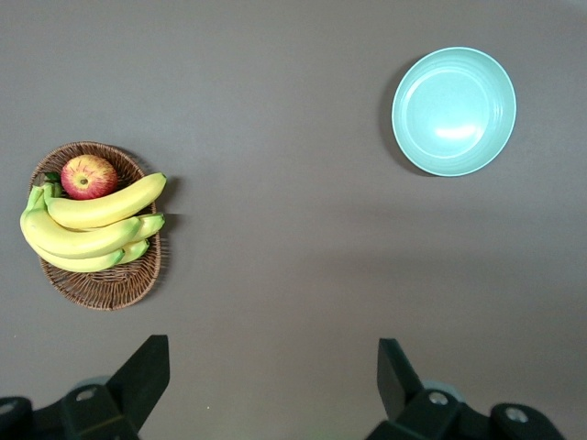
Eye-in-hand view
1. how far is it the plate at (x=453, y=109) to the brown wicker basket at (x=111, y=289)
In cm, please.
64.8 centimetres
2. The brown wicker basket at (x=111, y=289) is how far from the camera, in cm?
60.7 centimetres
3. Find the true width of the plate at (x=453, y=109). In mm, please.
196 millimetres
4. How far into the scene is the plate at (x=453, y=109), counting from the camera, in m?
0.577 metres
